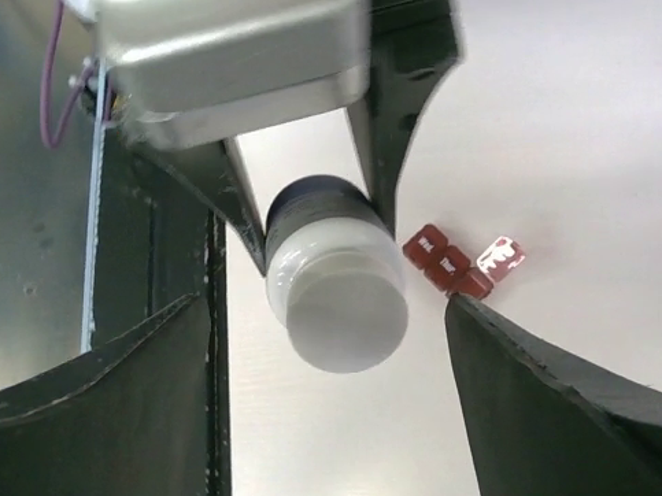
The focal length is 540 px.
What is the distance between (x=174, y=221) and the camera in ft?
1.822

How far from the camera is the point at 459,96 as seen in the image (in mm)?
566

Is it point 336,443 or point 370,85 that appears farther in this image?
point 336,443

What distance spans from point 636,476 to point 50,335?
0.577m

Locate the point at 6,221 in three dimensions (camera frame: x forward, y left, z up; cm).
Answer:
(57.4, 35.1, 2.9)

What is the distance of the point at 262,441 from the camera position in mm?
494

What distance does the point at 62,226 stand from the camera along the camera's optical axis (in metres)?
0.566

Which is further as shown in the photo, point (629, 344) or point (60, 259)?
point (60, 259)

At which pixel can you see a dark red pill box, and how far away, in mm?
(451, 261), 499 mm

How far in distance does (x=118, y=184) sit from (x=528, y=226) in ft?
1.396

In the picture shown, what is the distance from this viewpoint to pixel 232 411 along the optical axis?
19.84 inches

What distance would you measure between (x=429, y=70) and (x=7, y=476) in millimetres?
132

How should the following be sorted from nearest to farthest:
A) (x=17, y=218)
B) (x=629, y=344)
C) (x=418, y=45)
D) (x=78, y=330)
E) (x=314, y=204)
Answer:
(x=418, y=45) < (x=314, y=204) < (x=629, y=344) < (x=78, y=330) < (x=17, y=218)

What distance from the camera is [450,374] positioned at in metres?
0.493

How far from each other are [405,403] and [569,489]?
43.3 cm

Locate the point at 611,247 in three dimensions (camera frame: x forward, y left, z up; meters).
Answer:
(0.510, -0.269, 0.001)

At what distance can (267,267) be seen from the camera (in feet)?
0.633

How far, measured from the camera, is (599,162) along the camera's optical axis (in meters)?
0.533

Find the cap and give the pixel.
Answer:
[339, 303]
